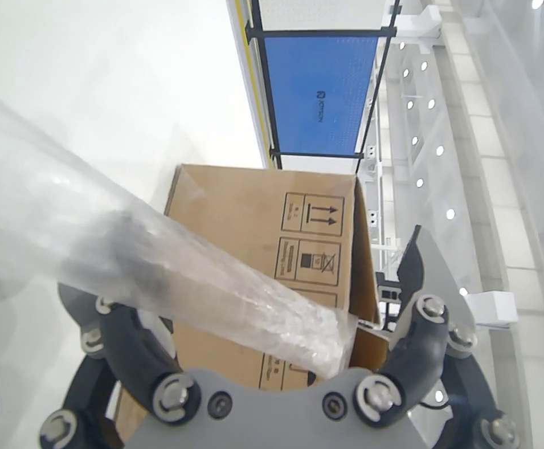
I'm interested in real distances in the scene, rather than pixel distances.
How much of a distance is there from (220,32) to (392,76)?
786.6cm

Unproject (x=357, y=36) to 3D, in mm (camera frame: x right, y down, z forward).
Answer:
(665, -1475, 2020)

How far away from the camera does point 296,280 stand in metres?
0.206

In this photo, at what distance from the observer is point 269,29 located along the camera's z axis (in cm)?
209.4

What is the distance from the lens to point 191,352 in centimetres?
20.2

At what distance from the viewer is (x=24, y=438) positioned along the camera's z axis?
131 millimetres

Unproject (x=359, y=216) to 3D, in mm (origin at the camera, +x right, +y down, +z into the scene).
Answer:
(72, -7, 223)

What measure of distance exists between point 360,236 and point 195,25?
0.252m

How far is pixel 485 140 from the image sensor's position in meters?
4.810

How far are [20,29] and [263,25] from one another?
8.111ft

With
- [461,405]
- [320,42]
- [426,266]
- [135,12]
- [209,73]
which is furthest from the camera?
[320,42]

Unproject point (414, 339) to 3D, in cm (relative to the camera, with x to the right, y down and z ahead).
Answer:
(3.9, 3.1, 7.3)

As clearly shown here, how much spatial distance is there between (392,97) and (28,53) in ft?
25.573

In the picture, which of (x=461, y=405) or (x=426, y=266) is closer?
(x=461, y=405)

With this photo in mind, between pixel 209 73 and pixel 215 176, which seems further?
pixel 209 73

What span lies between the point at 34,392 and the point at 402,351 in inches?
7.04

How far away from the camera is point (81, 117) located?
14.8 centimetres

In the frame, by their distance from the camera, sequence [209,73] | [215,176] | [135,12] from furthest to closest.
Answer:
[209,73], [215,176], [135,12]

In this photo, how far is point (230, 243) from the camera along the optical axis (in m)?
0.221

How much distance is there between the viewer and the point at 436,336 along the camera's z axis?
73 mm

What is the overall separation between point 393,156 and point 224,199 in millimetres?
7208

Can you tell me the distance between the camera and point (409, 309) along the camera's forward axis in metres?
0.083

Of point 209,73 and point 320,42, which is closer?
point 209,73
